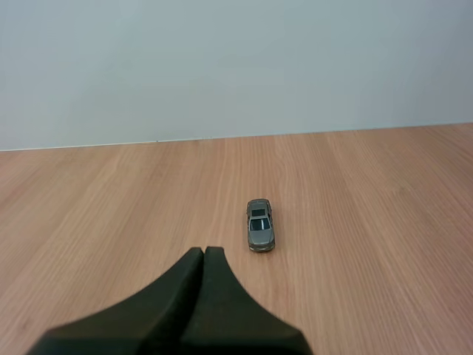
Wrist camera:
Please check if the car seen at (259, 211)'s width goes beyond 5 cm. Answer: No.
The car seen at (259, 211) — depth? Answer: Close to 30 cm.
